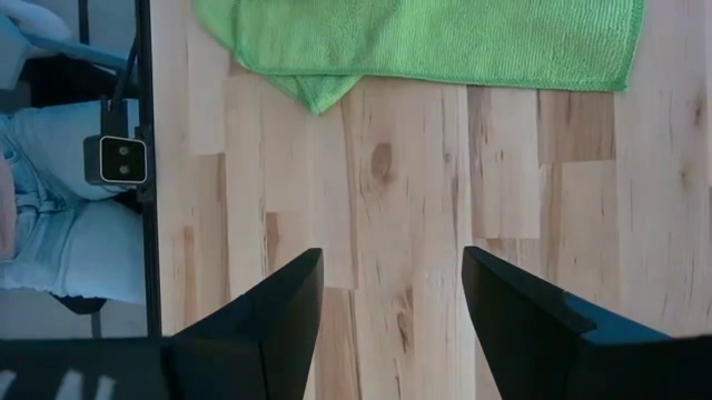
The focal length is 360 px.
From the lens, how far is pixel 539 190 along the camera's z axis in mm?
239

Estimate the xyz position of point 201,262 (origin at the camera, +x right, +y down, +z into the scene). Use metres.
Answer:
(-0.151, 0.060, 0.347)

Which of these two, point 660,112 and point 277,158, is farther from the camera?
point 277,158

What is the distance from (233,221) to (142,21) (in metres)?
0.226

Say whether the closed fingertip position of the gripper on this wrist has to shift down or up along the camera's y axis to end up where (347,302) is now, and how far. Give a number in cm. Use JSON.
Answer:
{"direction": "down", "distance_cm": 6.4}

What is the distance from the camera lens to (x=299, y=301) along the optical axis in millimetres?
79

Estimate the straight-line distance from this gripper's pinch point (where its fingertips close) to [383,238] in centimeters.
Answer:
17.1

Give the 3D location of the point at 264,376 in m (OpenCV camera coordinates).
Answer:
(-0.016, 0.029, 0.060)

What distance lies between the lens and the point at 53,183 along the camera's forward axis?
522mm

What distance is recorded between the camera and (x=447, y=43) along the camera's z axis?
0.831 feet

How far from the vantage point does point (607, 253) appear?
22.6 cm

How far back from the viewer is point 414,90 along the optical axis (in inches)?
10.48

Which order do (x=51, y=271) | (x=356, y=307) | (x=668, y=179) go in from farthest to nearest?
1. (x=51, y=271)
2. (x=356, y=307)
3. (x=668, y=179)

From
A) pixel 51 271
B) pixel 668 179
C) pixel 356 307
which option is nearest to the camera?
pixel 668 179

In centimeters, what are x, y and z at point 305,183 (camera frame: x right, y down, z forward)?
(-4.4, -1.4, 30.2)

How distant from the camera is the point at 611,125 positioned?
0.222 meters

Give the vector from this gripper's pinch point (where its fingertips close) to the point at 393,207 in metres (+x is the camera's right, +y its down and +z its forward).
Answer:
(0.016, -0.014, 0.167)

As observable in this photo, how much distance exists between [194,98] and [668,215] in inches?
14.93

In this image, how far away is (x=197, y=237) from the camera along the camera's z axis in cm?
34.7

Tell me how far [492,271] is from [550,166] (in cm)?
18.1

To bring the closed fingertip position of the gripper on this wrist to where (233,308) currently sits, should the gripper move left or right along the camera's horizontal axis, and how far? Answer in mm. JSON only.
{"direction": "left", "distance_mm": 35}

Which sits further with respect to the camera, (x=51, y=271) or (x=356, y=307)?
(x=51, y=271)

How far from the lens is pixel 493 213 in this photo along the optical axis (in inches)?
9.85

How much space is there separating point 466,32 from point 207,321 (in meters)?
0.252

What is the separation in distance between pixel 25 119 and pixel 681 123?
74.7 centimetres

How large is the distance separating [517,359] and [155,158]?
0.380 m
